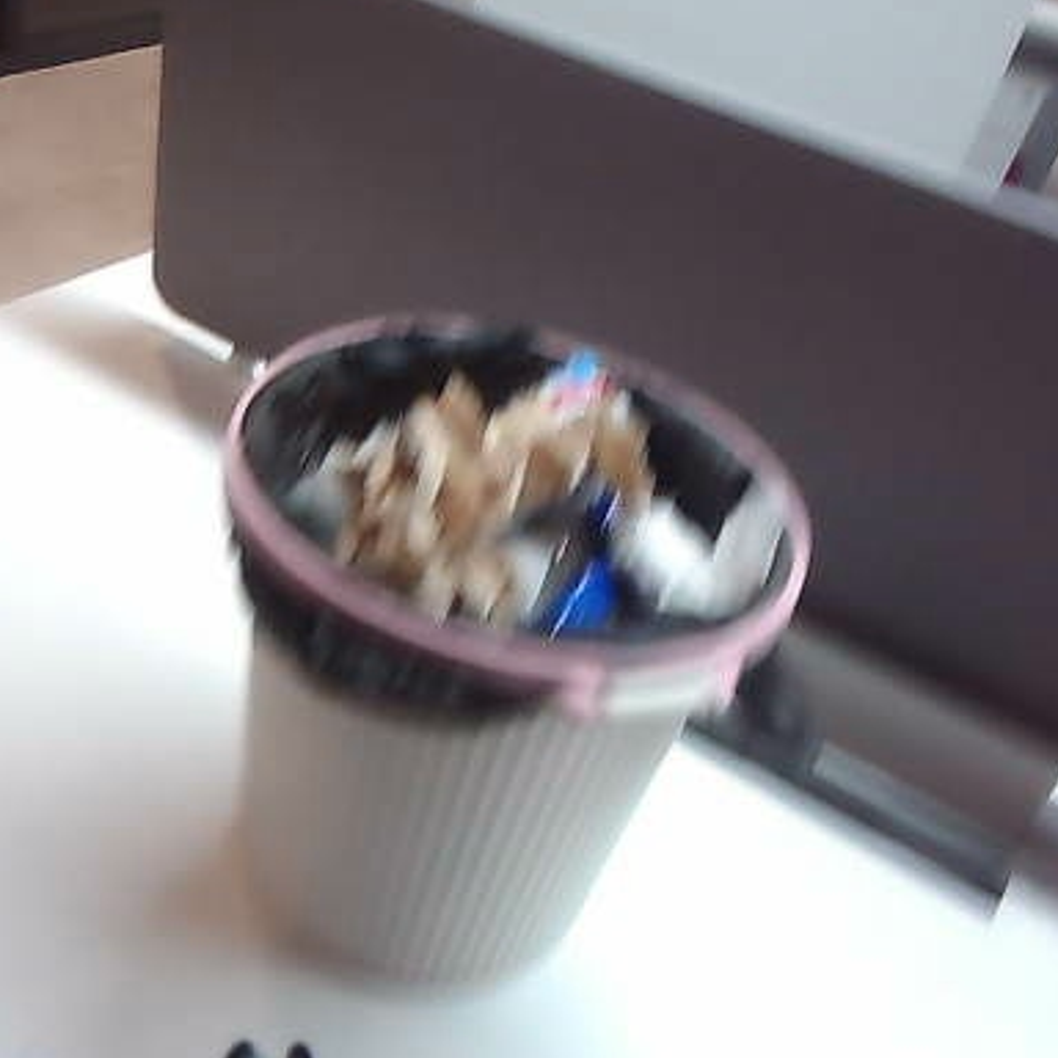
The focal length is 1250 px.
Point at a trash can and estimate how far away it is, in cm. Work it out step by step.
Pixel: (447, 775)
Edges: (252, 656), (777, 631)
Apparent span = sqrt((777 - 252)^2 + (656 - 631)^2) = 526 px
Physical span ≈ 21.3 cm
Depth = focal length * physical span / apparent span = 1250 * 21.3 / 526 = 50.6 cm
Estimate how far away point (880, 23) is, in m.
2.102
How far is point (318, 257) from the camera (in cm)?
95.1
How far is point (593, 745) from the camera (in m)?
0.483
